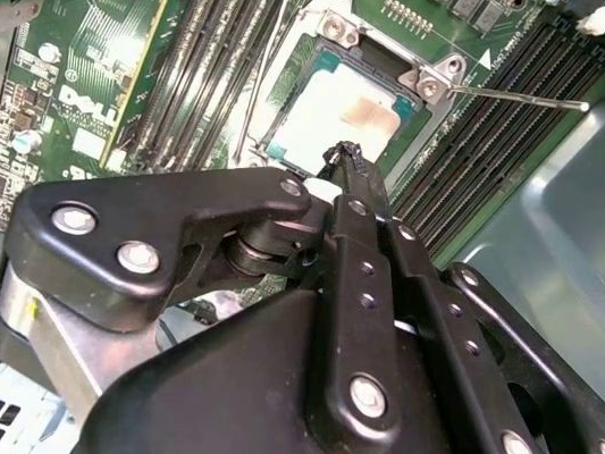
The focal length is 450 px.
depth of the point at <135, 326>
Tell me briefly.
Measured from the camera, the point at <135, 326> is 0.073 m away.
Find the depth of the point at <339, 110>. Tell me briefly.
The camera sees the point at <339, 110> at a depth of 0.188 m.
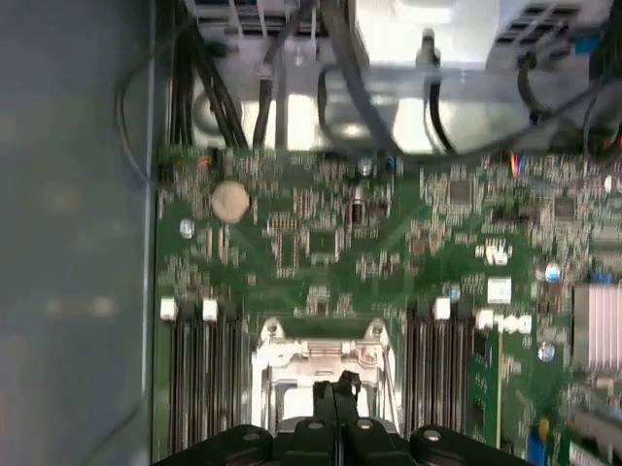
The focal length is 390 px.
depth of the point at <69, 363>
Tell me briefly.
Measured from the camera, the point at <69, 363> is 0.135 m away.
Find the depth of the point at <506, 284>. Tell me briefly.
The camera sees the point at <506, 284> at a depth of 0.208 m.
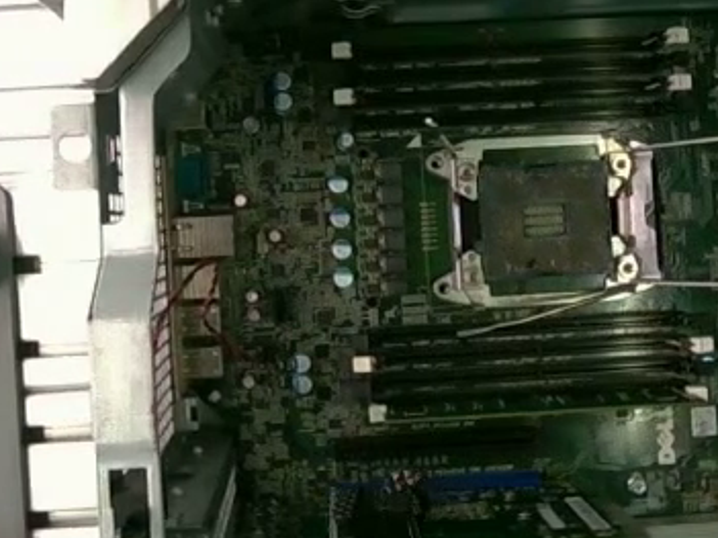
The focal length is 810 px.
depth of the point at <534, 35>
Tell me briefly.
Measured from the camera, the point at <534, 35> is 0.361 m away.
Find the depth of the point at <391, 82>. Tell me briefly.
The camera sees the point at <391, 82> at a depth of 0.358 m.
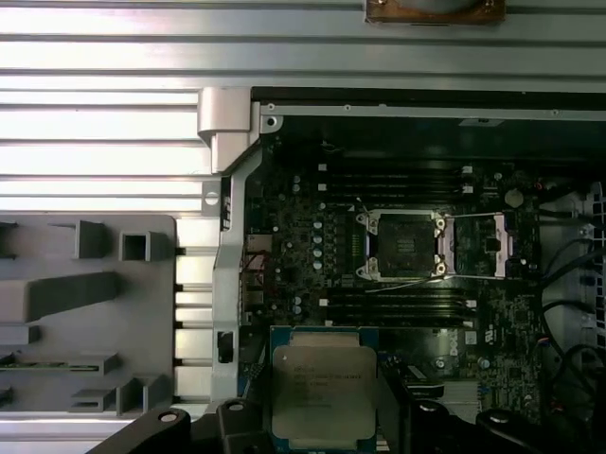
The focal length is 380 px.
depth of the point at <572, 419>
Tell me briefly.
Measured from the camera, the point at <572, 419> is 0.374 m away.
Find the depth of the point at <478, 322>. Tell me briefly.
The camera sees the point at <478, 322> at a depth of 0.388 m.
